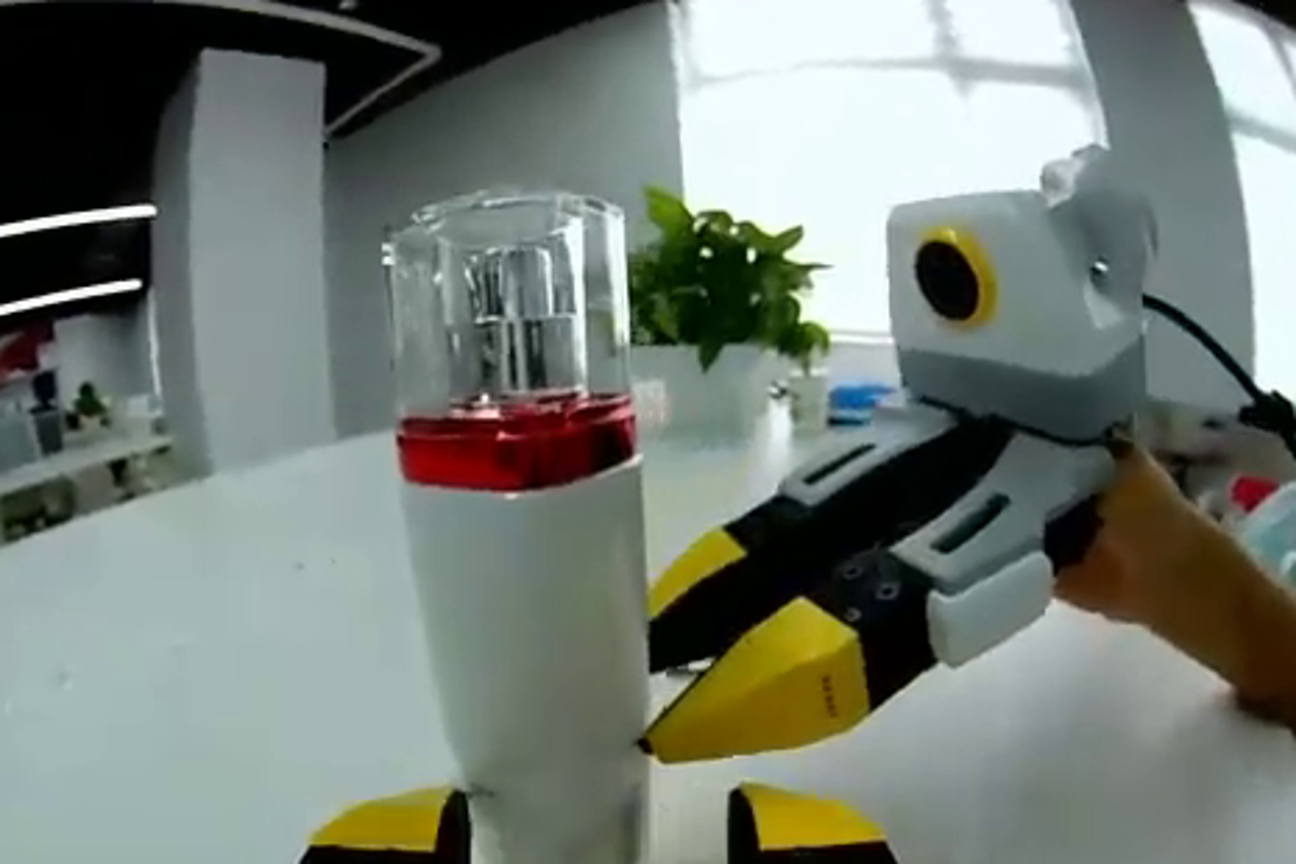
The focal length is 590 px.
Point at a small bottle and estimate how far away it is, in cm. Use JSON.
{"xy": [508, 280], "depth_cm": 9.2}
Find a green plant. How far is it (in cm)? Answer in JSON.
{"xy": [717, 280], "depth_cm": 76.6}
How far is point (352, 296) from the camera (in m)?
3.24
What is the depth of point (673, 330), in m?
0.76
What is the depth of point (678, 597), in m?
0.15
